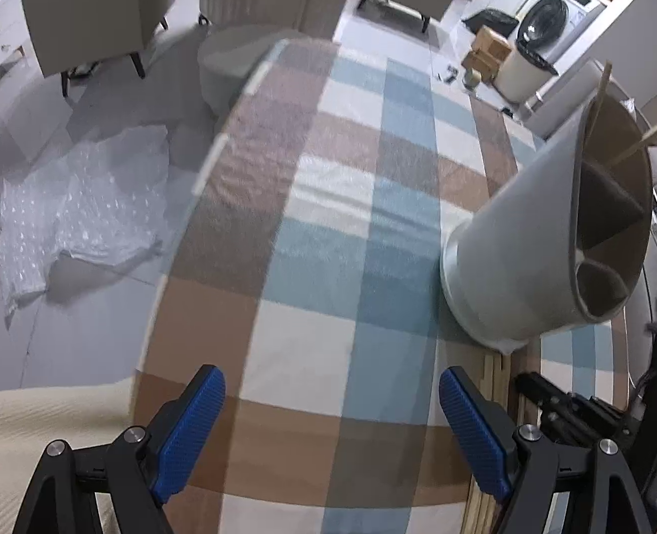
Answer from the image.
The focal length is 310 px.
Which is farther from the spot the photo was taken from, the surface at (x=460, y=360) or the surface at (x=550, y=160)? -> The surface at (x=460, y=360).
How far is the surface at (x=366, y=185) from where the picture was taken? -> It's about 24.7 cm away.
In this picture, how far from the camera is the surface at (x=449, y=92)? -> I'd say 35.3 cm.
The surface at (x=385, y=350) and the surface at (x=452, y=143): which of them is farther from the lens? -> It would be the surface at (x=452, y=143).
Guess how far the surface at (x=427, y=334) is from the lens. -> Depth: 21.3 cm.
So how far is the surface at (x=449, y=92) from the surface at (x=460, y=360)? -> Roughly 34.8 cm in a straight line.
